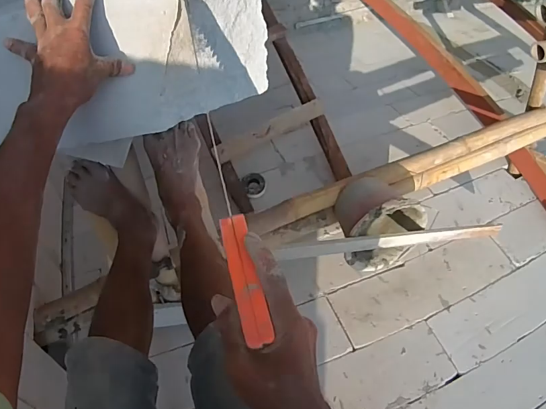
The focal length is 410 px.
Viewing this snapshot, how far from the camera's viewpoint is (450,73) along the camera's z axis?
1.560 meters

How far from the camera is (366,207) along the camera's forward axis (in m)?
1.001

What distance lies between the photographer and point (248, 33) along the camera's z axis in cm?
49.4

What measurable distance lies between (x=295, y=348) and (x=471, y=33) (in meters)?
2.937

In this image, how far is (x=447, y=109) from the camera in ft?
5.963

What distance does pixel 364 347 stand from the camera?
1.064 m

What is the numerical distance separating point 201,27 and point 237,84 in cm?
10.3

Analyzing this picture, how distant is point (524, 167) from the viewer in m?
1.367

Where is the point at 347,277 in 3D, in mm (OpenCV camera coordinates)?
(232, 228, 1258)

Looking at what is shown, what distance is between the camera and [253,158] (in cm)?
161.3

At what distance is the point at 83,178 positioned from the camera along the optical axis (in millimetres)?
698

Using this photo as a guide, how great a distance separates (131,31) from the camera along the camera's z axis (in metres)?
0.411

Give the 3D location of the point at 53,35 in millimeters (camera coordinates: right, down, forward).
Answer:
(-219, -172, 345)

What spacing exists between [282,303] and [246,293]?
0.029 meters

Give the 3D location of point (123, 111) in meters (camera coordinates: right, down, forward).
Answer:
(-0.183, -0.116, 0.474)
